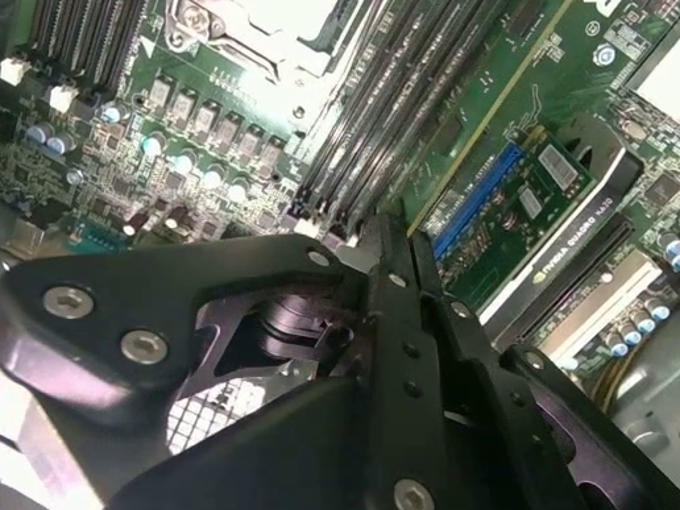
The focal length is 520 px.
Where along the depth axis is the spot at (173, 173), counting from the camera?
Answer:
9.7 in.
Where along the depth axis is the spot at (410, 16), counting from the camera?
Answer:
7.9 in.
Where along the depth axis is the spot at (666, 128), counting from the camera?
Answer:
8.4 in.
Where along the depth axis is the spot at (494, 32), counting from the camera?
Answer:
7.8 in.
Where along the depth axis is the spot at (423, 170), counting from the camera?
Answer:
7.5 in.
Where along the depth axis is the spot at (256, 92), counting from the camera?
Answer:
8.8 in.
